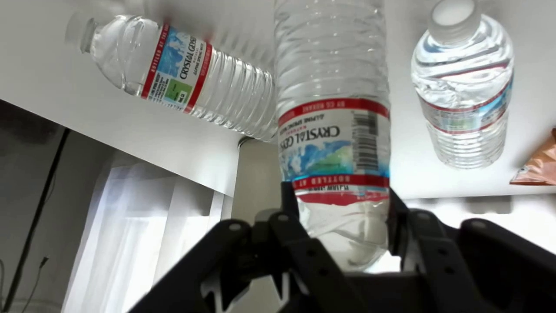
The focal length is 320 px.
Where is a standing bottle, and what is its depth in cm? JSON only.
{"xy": [462, 93], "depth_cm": 20.9}
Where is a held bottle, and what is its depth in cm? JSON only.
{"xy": [334, 134], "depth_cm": 15.7}
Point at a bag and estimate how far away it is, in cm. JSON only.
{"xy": [540, 162], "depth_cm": 37.2}
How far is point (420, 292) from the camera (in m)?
0.087
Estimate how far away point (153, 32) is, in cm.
24.0
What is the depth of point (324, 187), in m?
0.155
